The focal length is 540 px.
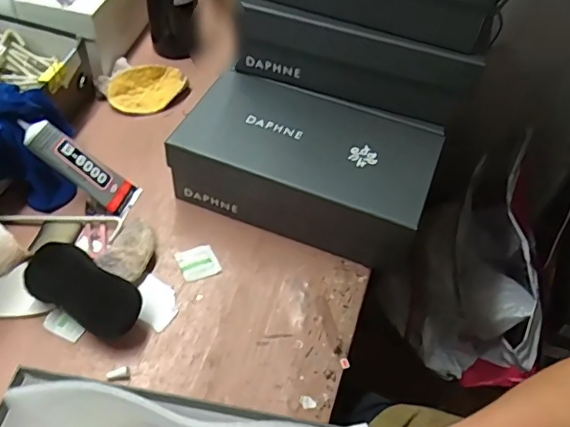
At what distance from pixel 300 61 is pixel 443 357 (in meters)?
0.51

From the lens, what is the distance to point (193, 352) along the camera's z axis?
0.56m

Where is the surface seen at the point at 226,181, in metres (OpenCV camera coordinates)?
(-0.068, -0.036, 0.623)

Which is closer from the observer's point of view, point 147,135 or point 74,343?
point 74,343

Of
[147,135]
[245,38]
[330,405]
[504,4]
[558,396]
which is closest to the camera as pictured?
[558,396]

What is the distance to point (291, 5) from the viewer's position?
0.62m

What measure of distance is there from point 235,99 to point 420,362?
493 millimetres

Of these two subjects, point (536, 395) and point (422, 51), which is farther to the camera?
point (422, 51)

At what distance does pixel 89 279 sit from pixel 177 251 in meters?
0.11

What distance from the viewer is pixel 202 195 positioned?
0.66 meters

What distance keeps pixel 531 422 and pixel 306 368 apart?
26.1 centimetres

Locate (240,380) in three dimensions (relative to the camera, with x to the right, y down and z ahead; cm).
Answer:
(-4.5, 17.0, 53.9)

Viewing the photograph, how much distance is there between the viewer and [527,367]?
2.514 feet

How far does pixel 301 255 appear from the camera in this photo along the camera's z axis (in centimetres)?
64.3

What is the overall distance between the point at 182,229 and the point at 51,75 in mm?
250

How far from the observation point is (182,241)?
2.125 ft

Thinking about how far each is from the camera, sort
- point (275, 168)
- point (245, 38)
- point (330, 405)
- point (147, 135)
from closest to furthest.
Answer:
point (330, 405) < point (275, 168) < point (245, 38) < point (147, 135)

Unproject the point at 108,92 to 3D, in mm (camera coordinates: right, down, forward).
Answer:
(-255, -174, 778)

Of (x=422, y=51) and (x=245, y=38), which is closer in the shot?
(x=422, y=51)

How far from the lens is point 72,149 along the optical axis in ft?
2.06

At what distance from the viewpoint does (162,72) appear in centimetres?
80.3

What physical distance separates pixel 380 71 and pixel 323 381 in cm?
35.8

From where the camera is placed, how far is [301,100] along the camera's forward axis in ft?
2.25
